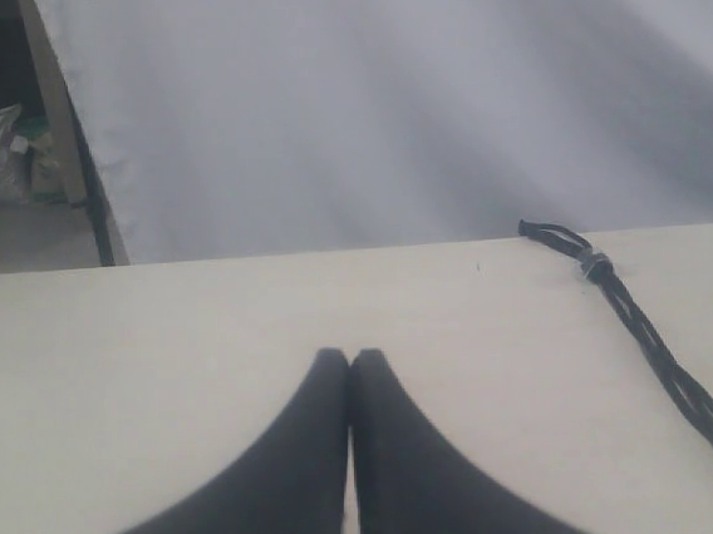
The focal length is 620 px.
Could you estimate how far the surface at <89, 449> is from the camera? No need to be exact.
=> around 424 mm
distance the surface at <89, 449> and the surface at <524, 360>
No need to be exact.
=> around 328 mm
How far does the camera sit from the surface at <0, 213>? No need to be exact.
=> around 1786 mm
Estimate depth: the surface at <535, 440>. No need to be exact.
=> around 418 mm
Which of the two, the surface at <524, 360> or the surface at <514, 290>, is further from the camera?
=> the surface at <514, 290>
